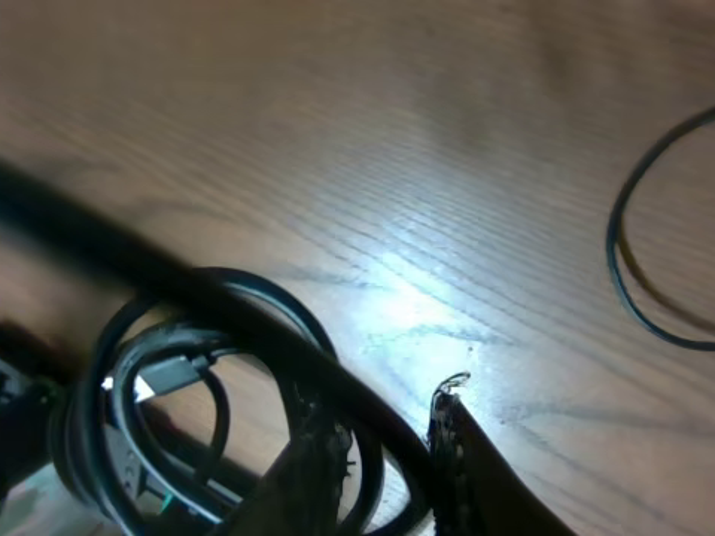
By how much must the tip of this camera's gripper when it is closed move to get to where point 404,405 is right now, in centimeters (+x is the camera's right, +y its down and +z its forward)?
(2.8, 5.7, 22.7)

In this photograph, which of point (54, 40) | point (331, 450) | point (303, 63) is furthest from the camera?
point (54, 40)

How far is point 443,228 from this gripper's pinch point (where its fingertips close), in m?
0.196

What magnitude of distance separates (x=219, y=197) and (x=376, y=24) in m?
0.151

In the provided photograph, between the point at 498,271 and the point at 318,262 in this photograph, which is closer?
the point at 498,271

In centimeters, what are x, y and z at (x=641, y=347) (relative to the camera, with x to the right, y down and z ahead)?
(15.3, 4.3, 25.2)

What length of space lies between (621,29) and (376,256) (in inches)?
6.78

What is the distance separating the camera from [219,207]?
0.333m

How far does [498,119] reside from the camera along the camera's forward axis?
0.248 meters

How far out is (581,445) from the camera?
28.0 cm

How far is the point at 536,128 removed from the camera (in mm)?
242

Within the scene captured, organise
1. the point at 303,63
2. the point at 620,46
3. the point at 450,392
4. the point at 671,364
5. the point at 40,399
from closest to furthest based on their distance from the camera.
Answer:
the point at 620,46 → the point at 671,364 → the point at 303,63 → the point at 450,392 → the point at 40,399

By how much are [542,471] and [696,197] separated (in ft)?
0.597

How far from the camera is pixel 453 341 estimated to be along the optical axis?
0.963 ft

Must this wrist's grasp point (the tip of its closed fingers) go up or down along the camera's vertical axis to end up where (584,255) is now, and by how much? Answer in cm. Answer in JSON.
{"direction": "up", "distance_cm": 4.1}

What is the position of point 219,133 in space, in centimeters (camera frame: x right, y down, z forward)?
(-8.9, -8.7, 31.6)

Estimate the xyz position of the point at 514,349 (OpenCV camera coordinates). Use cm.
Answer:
(9.2, 4.8, 28.0)

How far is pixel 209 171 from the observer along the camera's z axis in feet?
1.075

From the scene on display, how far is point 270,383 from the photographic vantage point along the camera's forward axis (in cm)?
36.1

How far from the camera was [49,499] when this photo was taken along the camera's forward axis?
1.340 feet

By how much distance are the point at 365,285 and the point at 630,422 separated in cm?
17.2

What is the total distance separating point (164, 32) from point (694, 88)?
0.989 feet

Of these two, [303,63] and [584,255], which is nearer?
[584,255]

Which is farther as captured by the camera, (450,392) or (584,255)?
(450,392)

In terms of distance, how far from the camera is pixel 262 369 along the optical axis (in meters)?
0.360

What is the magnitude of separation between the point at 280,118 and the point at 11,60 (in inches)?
9.15

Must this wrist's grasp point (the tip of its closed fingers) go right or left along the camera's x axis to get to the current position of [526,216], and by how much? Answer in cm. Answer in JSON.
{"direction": "right", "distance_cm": 8.7}
